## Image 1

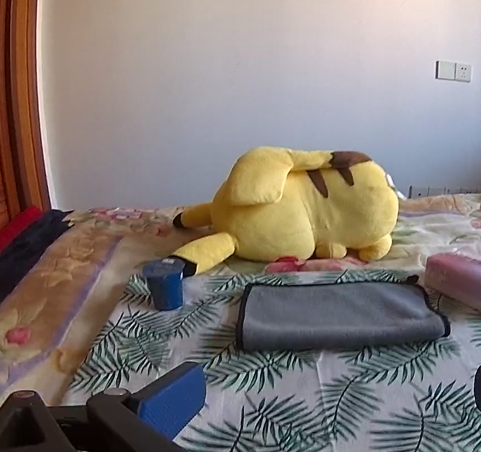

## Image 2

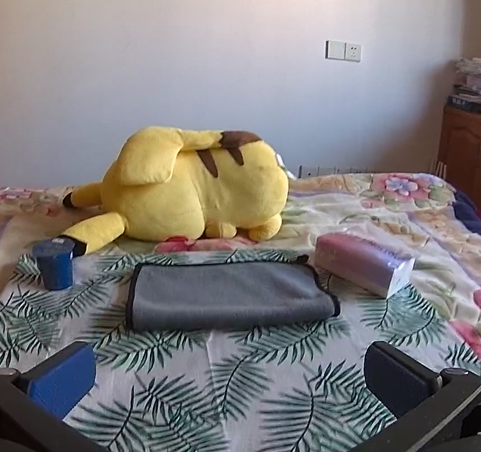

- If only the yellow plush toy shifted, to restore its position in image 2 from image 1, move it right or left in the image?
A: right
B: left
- B
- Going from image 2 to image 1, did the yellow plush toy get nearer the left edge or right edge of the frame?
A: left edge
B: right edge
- B
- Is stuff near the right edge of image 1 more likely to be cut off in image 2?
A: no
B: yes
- A
